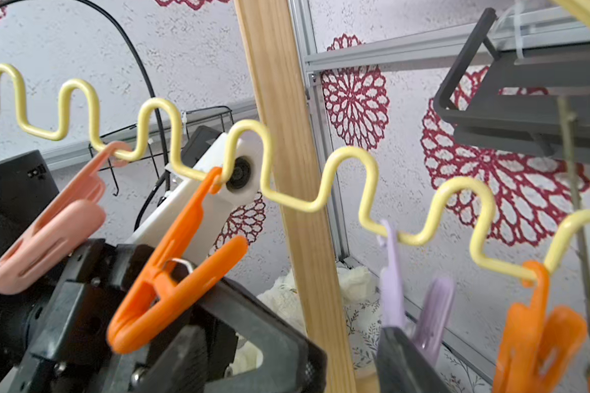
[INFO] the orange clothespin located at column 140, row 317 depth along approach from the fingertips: 0.019 meters.
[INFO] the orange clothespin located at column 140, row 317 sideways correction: Left by 0.053 meters.
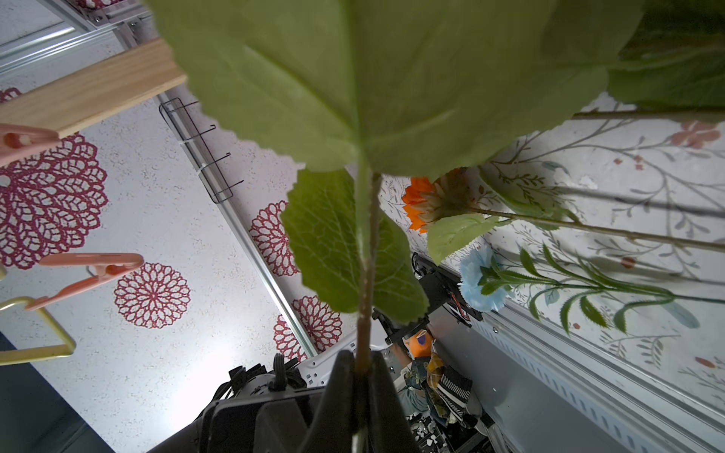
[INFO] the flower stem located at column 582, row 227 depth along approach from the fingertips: 0.112 meters.
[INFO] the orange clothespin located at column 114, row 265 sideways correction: Left by 0.199 meters.
